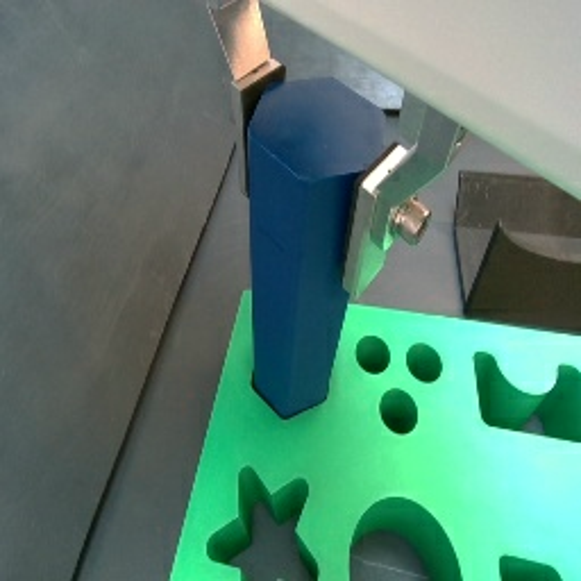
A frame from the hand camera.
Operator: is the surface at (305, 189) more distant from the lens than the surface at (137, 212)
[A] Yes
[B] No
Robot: B
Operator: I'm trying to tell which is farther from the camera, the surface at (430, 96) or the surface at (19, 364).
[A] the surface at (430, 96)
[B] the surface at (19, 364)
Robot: B
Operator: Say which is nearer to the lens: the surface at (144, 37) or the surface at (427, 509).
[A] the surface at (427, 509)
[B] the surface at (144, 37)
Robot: A
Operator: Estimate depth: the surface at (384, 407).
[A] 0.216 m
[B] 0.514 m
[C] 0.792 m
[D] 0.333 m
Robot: A
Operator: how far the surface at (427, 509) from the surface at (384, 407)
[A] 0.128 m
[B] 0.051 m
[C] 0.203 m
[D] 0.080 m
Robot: B
